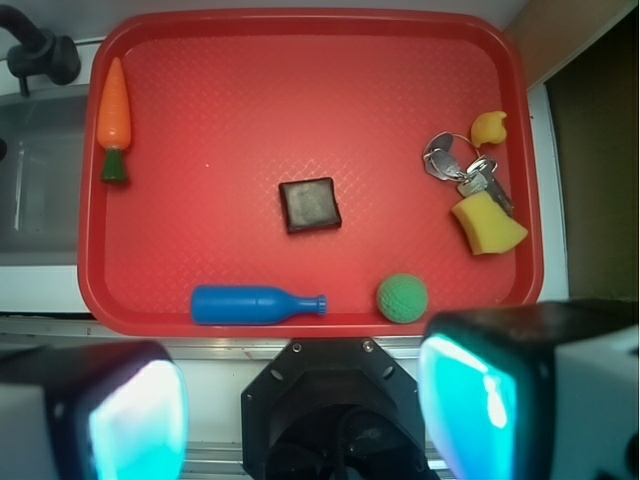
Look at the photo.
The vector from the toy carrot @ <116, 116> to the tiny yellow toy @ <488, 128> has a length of 13.1 inches.
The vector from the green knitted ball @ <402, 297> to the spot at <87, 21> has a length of 15.3 inches.
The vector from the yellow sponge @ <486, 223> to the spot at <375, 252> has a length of 3.9 inches.
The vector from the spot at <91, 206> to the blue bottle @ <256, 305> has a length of 6.6 inches.
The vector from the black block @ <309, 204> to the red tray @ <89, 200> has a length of 7.5 inches.
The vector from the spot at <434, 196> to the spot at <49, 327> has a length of 14.8 inches.
